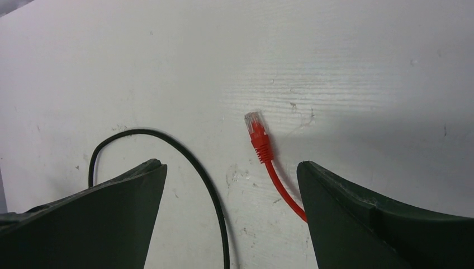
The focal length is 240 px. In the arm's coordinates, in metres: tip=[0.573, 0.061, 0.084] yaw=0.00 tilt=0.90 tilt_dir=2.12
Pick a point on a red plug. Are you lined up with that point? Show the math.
Red plug: at (255, 125)
Going straight down, the gripper lands at: (272, 147)
Offset right in the image ≈ -0.014 m
Offset up in the image ≈ 0.018 m
Image right, in the arm's axes = (cos(yaw), sin(yaw)) = (cos(0.00), sin(0.00)) = (1.000, 0.000)
Image up, in the arm's axes = (-sin(yaw), cos(yaw)) = (0.000, 1.000)
Move = offset right * image right + offset up * image up = -0.014 * (1.000, 0.000) + 0.018 * (0.000, 1.000) = (-0.014, 0.018) m
New position = tip + move = (0.573, 0.061) + (-0.014, 0.018) = (0.559, 0.079) m
Length of the move = sqrt((-0.014)^2 + 0.018^2) = 0.023 m
Lined up (within 0.02 m)? 0.023 >= 0.02, so no
